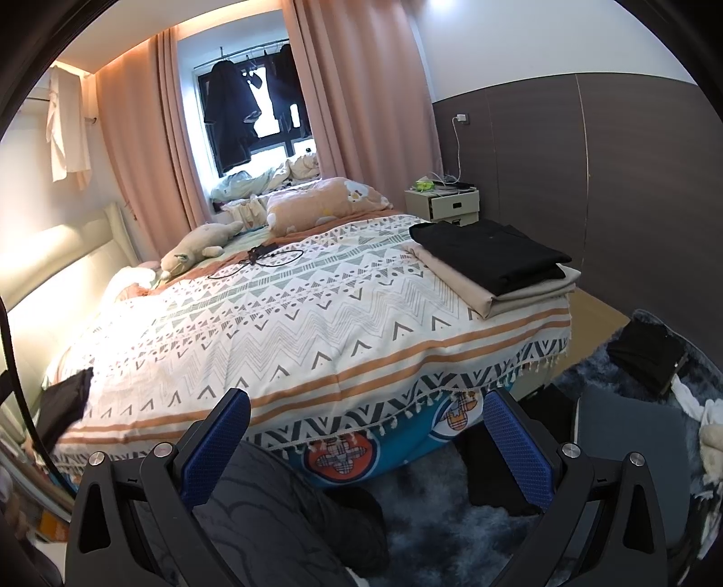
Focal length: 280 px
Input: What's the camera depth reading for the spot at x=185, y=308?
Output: 34 inches or so.
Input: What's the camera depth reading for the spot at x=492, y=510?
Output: 20 inches or so.
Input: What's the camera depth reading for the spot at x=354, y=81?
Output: 59 inches or so.
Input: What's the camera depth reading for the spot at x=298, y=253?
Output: 43 inches or so.
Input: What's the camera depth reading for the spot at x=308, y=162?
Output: 88 inches or so.
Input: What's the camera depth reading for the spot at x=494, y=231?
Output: 27 inches or so.
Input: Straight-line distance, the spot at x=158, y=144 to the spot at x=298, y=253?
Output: Approximately 60 inches.
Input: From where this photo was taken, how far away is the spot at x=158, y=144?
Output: I'd say 51 inches.
